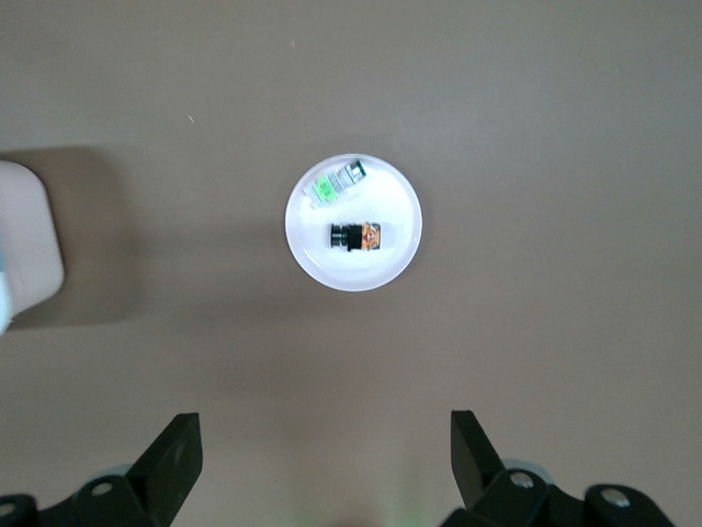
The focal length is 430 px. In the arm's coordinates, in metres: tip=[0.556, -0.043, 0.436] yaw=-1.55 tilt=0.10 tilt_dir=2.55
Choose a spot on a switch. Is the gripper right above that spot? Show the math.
Switch: at (355, 234)
Going straight down, the gripper lands at: (360, 247)
Offset right in the picture ≈ -0.007 m
Offset up in the picture ≈ 0.018 m
Picture right, in the arm's axes = (cos(yaw), sin(yaw)) = (cos(-1.55), sin(-1.55)) = (0.021, -1.000)
Picture up, in the arm's axes = (-sin(yaw), cos(yaw)) = (1.000, 0.021)
Move = offset right × picture right + offset up × picture up = -0.007 × (0.021, -1.000) + 0.018 × (1.000, 0.021) = (0.018, 0.007) m
New position = tip + move = (0.556, -0.043) + (0.018, 0.007) = (0.574, -0.036) m
Distance to move = √(0.018² + 0.007²) = 0.019 m
Lined up (within 0.02 m)? 0.019 < 0.02, so yes
